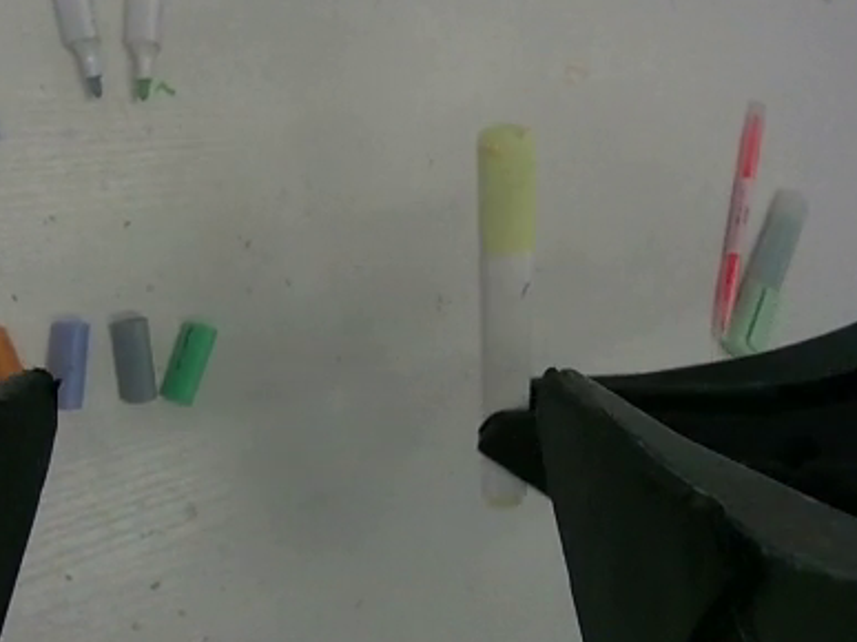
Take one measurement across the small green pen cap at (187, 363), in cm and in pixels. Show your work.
Real size ≈ 3.2 cm
Opposite edges: (175, 402), (201, 322)
Size in the image = √((201 − 175)² + (402 − 322)²) = 84 px
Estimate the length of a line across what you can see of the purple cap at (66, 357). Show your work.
Real size ≈ 3.2 cm
Opposite edges: (63, 408), (70, 318)
Size in the image = √((70 − 63)² + (408 − 318)²) = 90 px
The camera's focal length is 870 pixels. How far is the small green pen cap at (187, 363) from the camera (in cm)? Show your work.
Distance = focal length × real size / size in the image = 870 × 3.2 / 84 = 33.1 cm
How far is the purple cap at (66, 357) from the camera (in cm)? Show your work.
Distance = focal length × real size / size in the image = 870 × 3.2 / 90 = 30.9 cm
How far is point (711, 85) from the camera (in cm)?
52.4
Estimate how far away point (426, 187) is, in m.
0.40
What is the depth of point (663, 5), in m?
0.50
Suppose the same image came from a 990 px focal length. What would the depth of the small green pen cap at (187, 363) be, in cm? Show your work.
Distance = focal length × real size / size in the image = 990 × 3.2 / 84 = 37.7 cm
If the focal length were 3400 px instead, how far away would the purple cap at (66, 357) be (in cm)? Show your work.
Distance = focal length × real size / size in the image = 3400 × 3.2 / 90 = 120.9 cm
